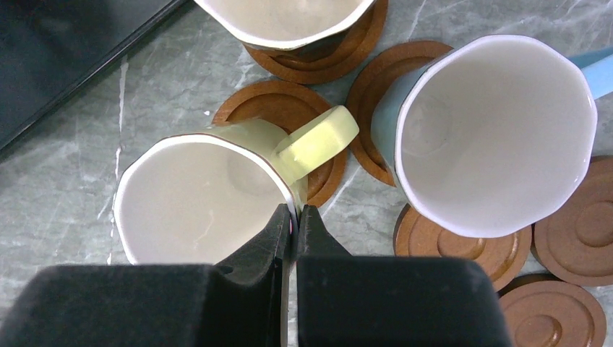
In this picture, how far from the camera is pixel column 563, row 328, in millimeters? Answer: It's 272 millimeters away.
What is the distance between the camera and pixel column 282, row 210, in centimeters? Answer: 13.0 centimeters from the camera.
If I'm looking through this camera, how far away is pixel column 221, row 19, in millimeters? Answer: That's 119 millimeters.
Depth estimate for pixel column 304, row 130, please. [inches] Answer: Looks like 5.4 inches.
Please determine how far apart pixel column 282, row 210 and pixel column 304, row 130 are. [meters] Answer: Roughly 0.036 meters.
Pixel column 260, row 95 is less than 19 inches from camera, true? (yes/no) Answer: Yes
